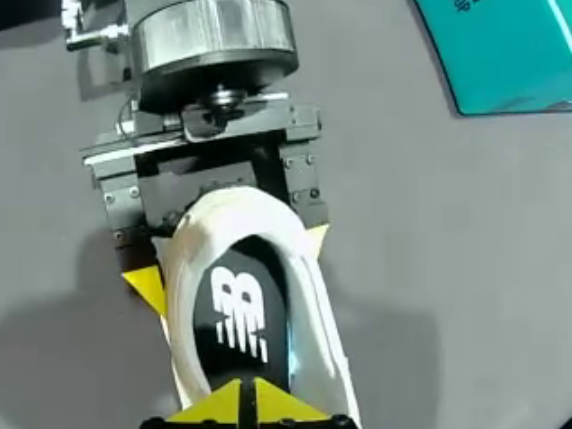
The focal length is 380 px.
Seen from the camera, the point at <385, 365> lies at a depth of 27.9 centimetres.
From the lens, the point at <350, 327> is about 27.4 centimetres away.
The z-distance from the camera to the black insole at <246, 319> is 21.3 centimetres.
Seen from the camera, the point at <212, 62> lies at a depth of 12.5 centimetres.
